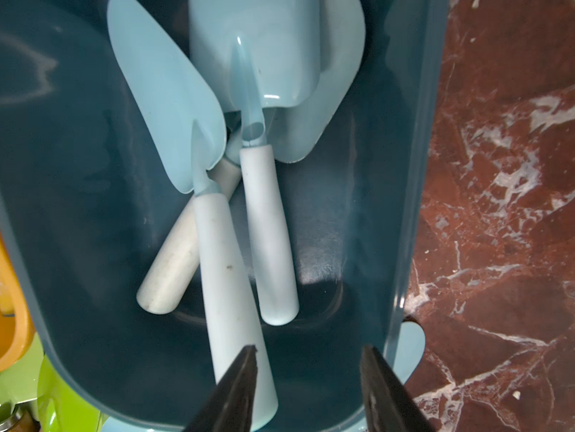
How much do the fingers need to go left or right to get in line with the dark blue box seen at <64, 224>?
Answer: The lateral offset of the dark blue box seen at <64, 224> from the gripper fingertips is 12.4 centimeters left.
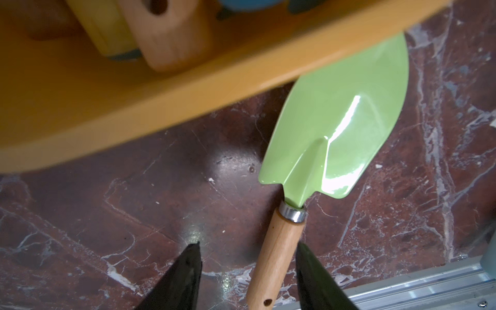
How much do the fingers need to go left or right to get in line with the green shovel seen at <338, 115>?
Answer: The lateral offset of the green shovel seen at <338, 115> from the gripper fingertips is 5.3 centimeters right.
